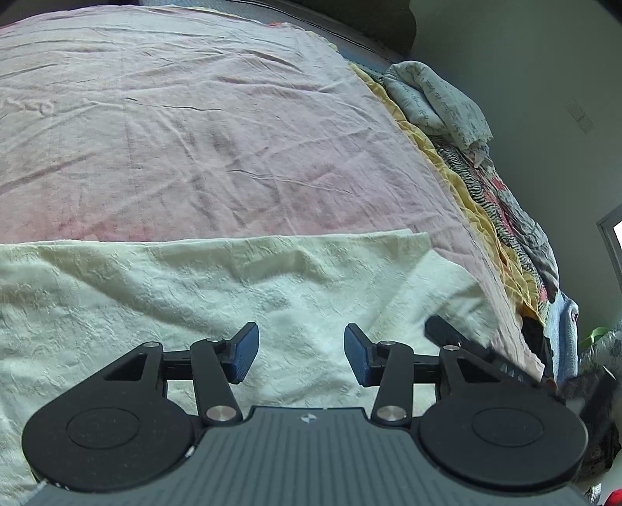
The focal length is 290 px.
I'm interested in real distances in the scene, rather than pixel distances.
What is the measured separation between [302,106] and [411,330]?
0.991 ft

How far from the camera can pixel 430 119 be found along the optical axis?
675mm

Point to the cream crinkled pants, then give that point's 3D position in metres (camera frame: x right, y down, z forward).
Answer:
(194, 295), at (-0.069, 0.020, 0.163)

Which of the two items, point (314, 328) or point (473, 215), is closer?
point (314, 328)

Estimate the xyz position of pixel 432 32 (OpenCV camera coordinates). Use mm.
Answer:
(842, -1573, 1398)

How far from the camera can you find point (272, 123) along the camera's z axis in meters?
0.294

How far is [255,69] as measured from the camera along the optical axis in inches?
13.36

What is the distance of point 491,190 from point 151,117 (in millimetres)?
931

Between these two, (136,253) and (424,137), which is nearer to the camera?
(136,253)

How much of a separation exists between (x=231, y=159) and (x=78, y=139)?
140 millimetres

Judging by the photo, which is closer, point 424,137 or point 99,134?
point 99,134

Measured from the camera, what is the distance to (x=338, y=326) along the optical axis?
206 millimetres

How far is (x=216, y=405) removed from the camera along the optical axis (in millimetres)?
62

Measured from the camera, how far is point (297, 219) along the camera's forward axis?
24.5 cm

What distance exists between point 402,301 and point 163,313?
20.1cm

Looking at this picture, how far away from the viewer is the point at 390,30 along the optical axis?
1.309 metres

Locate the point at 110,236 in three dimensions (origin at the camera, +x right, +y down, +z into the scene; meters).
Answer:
(-0.127, -0.016, 0.154)

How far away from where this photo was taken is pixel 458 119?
0.675 meters

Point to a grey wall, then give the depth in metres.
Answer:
(524, 78), 1.053 metres

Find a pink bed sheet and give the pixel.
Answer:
(194, 136)
